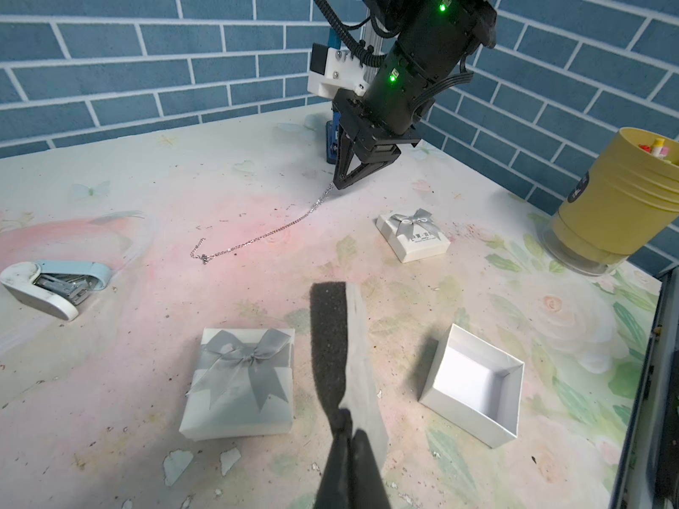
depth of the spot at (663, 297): 40.7cm.
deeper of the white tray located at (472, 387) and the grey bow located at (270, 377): The white tray.
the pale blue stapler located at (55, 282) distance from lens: 26.1cm.
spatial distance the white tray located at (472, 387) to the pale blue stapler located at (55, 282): 38.9cm.
